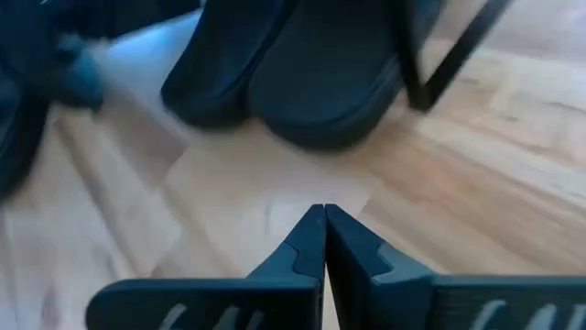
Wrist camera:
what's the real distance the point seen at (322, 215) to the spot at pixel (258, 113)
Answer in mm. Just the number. 91
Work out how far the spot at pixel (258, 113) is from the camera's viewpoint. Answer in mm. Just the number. 166
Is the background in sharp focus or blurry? blurry
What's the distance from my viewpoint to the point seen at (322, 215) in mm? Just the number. 92
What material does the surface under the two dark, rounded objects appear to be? wood
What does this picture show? A close view past black gripper fingers of a light brown wood-grain surface, with two dark, rounded, shoe-like objects side by side, a thin black angled bar and a dark bluish shape at the left.
